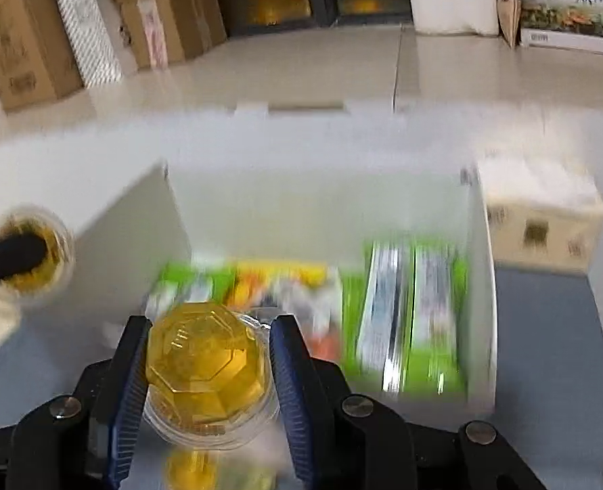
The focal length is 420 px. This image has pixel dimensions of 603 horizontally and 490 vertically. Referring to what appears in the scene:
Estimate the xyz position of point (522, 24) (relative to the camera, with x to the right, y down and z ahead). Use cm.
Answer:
(38.1, -33.7, 54.1)

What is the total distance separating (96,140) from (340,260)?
1.289 feet

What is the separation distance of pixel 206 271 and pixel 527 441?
0.317 metres

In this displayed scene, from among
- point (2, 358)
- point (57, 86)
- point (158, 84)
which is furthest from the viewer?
point (57, 86)

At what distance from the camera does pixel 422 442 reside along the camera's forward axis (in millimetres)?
75

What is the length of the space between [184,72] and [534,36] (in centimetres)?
61.9

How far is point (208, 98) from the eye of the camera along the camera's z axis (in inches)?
19.97

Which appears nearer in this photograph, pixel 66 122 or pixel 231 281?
pixel 231 281

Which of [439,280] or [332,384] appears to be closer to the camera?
[332,384]

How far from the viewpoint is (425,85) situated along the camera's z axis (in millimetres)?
434

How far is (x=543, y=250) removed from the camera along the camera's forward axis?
1.129ft

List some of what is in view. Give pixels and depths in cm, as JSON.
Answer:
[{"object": "loose jelly cup", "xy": [191, 474], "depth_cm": 22.5}]

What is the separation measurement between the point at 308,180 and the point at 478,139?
19.5 centimetres

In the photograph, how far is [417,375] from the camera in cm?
22.4

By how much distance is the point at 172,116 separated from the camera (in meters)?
0.478

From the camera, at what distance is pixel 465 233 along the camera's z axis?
1.049ft

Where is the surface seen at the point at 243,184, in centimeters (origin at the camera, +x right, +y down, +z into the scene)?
(-5.1, -5.4, 36.5)

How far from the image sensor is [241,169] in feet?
1.171
